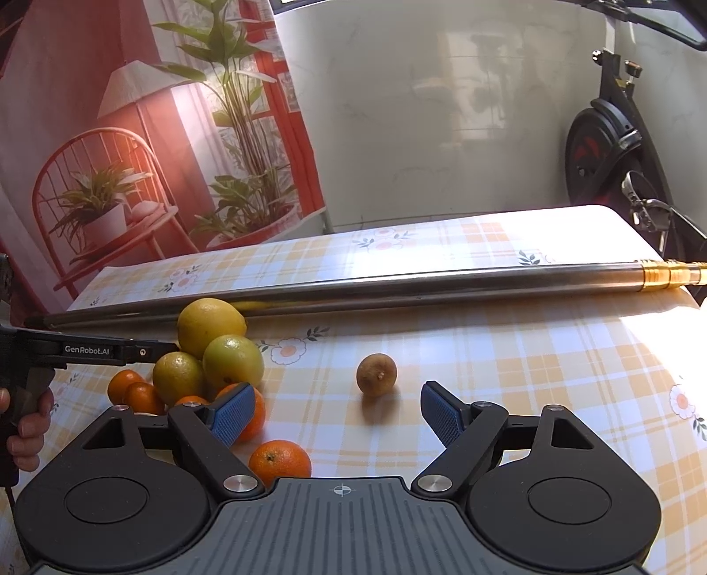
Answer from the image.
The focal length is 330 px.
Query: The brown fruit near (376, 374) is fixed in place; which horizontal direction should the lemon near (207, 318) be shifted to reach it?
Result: Right.
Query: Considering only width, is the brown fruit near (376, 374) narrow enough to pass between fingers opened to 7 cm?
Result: Yes.
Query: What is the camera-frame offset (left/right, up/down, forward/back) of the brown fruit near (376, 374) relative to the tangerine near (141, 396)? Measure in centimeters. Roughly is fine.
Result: Right 18 cm, up 3 cm, back 2 cm.
